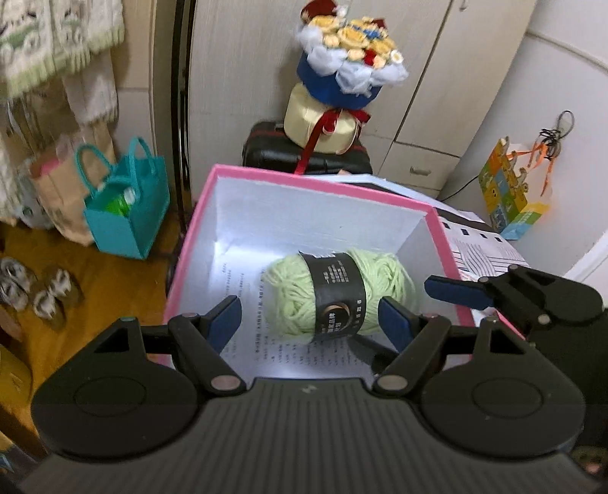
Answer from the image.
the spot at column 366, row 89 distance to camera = 0.54 m
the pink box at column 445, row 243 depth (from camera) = 0.23 m
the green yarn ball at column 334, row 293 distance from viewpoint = 0.21 m
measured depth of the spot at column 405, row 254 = 0.29 m
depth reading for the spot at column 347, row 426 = 0.04 m
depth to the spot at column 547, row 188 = 0.61 m
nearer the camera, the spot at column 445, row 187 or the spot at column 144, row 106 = the spot at column 144, row 106
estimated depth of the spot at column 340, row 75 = 0.50 m
